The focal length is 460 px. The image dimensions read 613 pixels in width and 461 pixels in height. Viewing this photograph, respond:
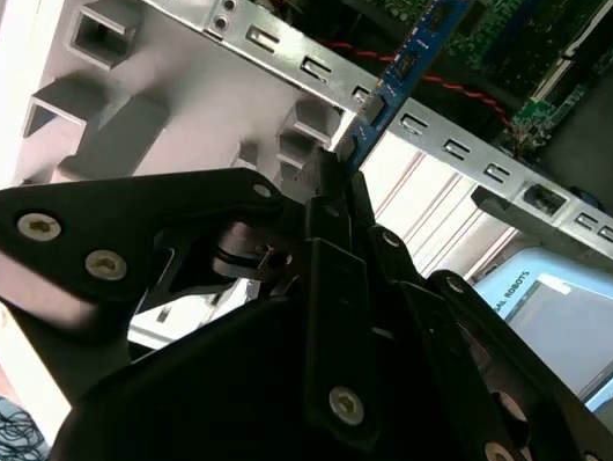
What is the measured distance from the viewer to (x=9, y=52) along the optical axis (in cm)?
31.7

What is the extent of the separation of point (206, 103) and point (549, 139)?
0.263 m

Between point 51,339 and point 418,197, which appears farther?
point 418,197

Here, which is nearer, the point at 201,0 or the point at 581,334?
the point at 201,0

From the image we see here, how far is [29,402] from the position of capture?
74mm

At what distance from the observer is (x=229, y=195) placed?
0.353 ft

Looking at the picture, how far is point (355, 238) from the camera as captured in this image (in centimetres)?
13.3

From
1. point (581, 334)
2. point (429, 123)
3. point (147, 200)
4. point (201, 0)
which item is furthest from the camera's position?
point (581, 334)

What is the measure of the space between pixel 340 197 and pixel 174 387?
8.6 cm

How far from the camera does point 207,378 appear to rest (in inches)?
2.71

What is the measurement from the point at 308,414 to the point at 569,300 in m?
0.442

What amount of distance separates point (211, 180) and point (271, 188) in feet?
0.059

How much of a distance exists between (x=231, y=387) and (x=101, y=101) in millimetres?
314

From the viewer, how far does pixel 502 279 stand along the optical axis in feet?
1.320

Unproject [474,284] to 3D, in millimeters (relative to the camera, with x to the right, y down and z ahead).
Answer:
(153, 49, 419)

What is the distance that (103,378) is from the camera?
0.210 ft

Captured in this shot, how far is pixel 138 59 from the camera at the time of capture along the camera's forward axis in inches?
12.48

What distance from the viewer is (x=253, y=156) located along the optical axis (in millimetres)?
350

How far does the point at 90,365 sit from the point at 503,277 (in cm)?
38.9

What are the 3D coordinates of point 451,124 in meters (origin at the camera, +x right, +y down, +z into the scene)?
(0.057, -0.042, 0.180)

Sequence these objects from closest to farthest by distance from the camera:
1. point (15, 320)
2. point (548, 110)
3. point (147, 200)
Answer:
point (15, 320) → point (147, 200) → point (548, 110)

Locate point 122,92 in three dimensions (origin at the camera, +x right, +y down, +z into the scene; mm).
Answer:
(-135, -101, 328)

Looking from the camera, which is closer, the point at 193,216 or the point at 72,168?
the point at 193,216
